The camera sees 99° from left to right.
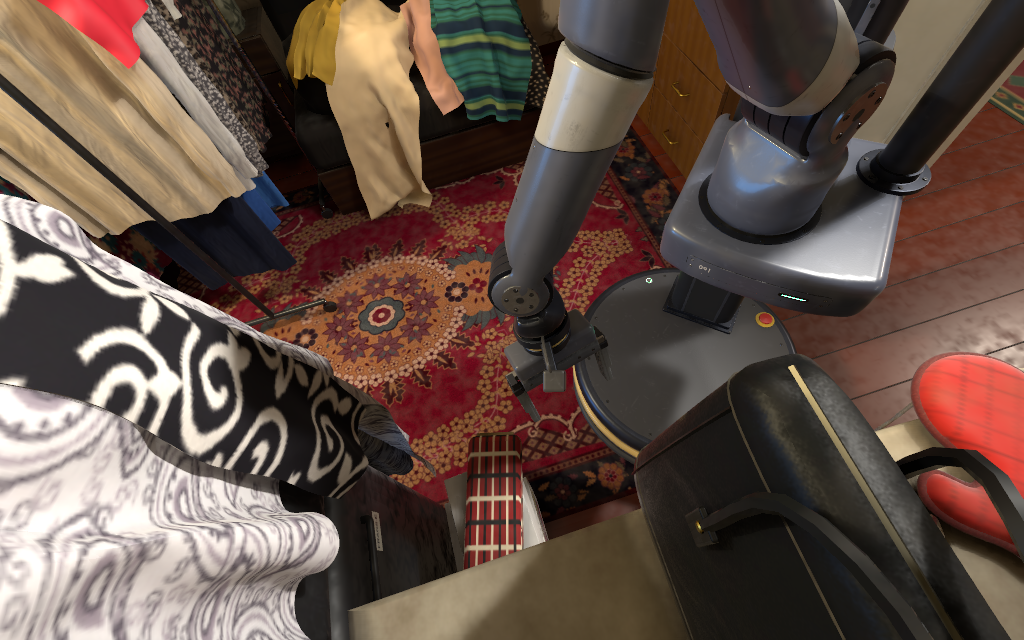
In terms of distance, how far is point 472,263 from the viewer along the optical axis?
68.89 inches

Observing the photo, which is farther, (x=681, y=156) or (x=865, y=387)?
(x=681, y=156)

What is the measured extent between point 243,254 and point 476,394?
926 millimetres

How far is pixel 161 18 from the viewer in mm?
1073

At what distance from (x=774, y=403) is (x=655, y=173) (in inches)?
72.10

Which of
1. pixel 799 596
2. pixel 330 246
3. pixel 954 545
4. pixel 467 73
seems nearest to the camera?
pixel 799 596

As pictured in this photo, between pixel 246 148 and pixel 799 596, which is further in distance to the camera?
pixel 246 148

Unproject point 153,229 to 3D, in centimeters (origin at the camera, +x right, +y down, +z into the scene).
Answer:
(-108.5, -27.4, 132.8)

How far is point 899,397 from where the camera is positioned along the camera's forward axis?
1297mm

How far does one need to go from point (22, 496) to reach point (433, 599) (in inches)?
13.37

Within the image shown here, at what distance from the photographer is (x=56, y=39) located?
2.870 ft

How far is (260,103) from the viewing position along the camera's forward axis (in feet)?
5.857

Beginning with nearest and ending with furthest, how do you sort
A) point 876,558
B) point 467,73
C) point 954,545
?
point 876,558
point 954,545
point 467,73

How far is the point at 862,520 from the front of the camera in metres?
0.205

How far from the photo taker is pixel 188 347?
361 mm

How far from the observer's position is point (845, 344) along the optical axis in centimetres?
139.8

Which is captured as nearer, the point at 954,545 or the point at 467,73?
the point at 954,545

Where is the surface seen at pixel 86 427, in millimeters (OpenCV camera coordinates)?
(-253, 64, 260)

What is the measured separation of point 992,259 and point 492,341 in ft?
5.640

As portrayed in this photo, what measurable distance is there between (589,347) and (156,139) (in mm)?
1200

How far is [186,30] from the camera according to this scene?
1.380 m

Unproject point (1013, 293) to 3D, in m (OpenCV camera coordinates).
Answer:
(1.617, -0.085, 1.415)

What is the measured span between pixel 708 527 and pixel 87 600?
1.191ft
